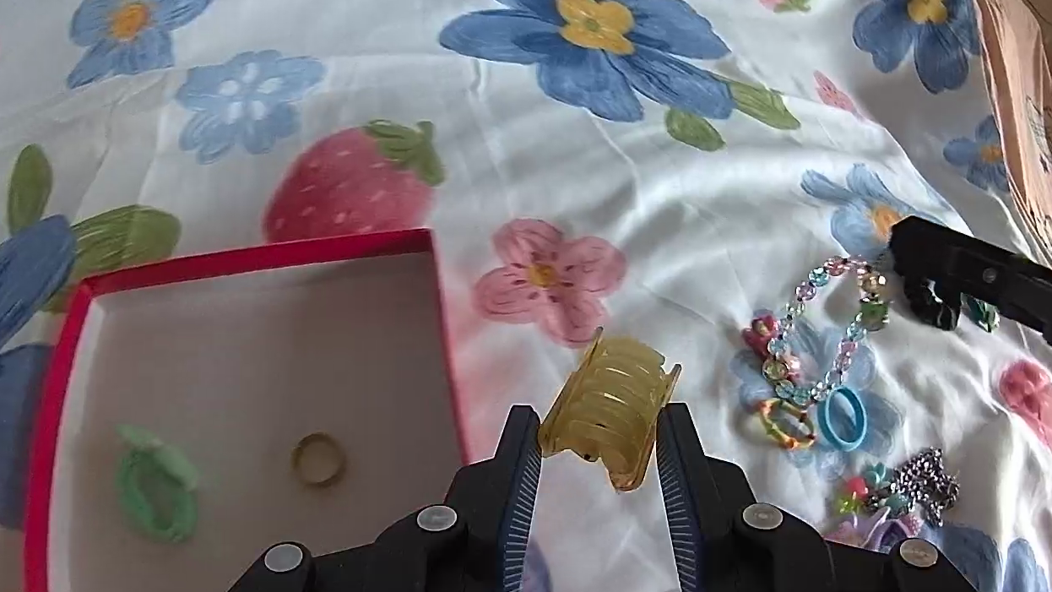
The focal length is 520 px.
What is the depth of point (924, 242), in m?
0.152
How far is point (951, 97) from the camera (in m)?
0.587
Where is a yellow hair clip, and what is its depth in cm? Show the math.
Position in the image: (602, 416)
Edges: (588, 460), (641, 343)
Span in pixels = √((641 − 588)² + (460 − 343)²) = 128 px
Actual span ≈ 3.3 cm
Distance = focal length × actual span / span in pixels = 520 × 3.3 / 128 = 13.4 cm
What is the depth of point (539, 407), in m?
0.226
